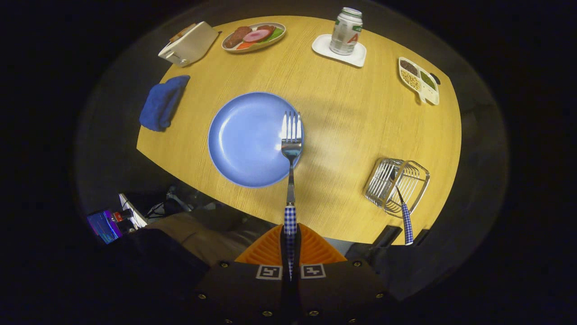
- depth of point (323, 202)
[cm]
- 30.2 centimeters
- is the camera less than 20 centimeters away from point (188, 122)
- No
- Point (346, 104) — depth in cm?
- 27.0 centimeters
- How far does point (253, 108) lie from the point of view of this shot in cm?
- 27.8 centimeters
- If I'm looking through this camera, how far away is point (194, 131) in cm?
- 31.0 centimeters
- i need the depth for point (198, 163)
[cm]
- 32.0 centimeters
